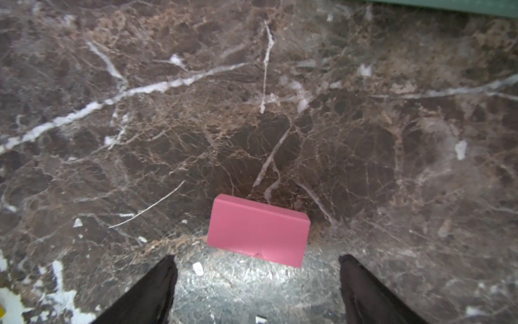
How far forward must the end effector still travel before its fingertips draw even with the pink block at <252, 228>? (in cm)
Looking down the gripper's axis, the fingertips are behind the pink block at <252, 228> by 2 centimeters.
